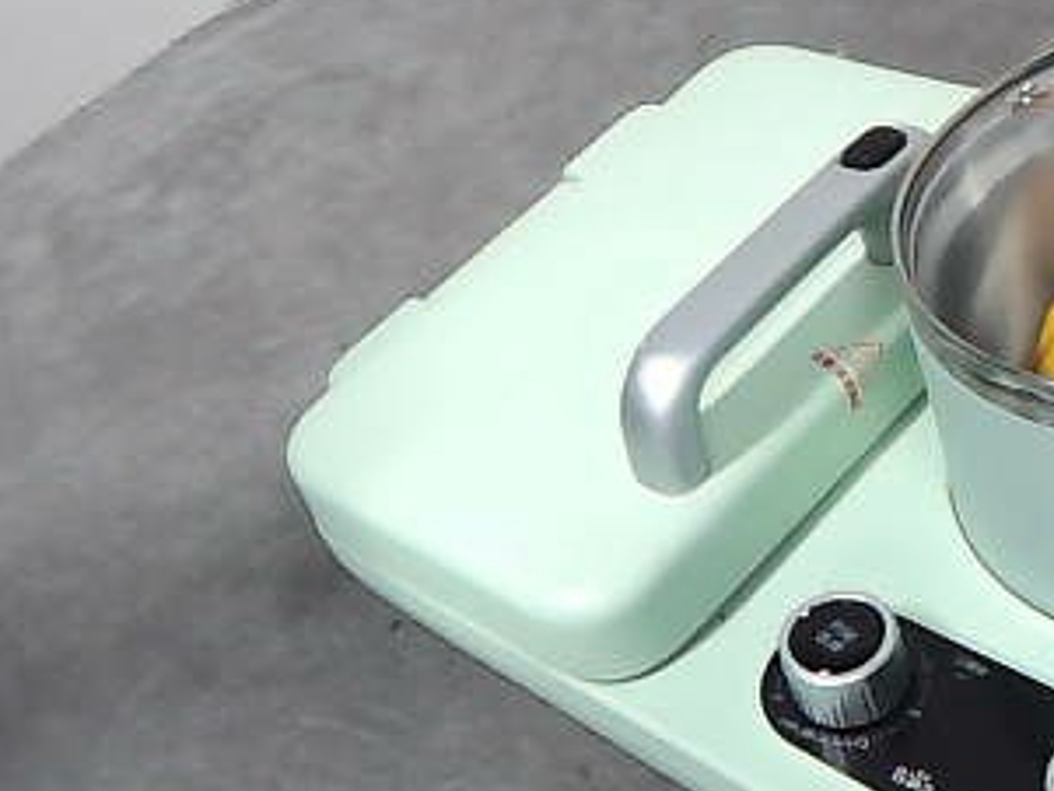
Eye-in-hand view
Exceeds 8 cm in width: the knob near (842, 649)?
No
